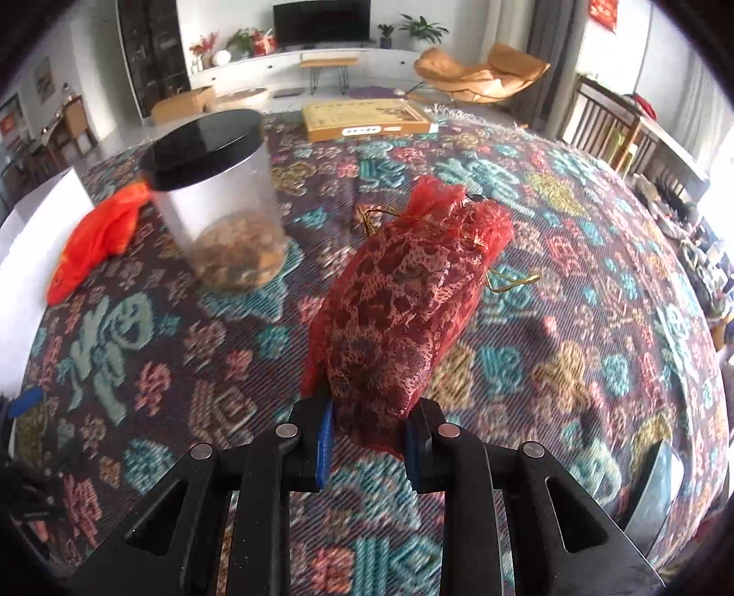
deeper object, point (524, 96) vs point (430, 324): point (524, 96)
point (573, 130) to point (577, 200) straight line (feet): 7
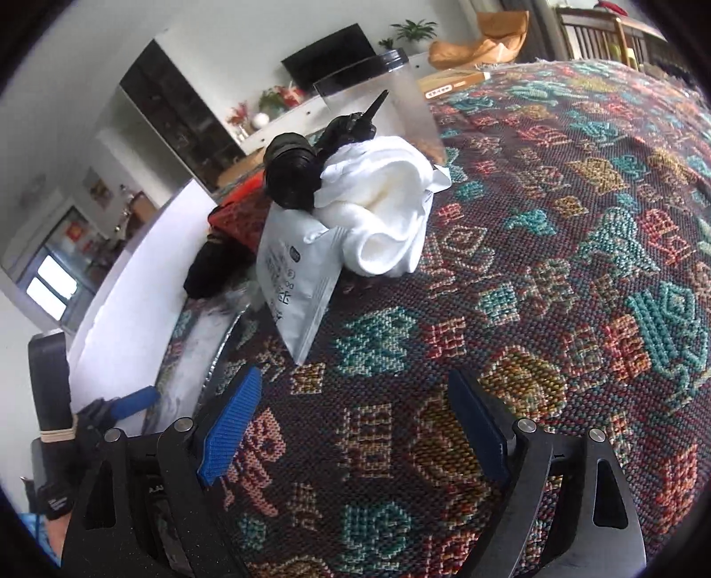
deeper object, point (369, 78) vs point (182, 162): point (182, 162)
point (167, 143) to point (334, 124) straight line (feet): 12
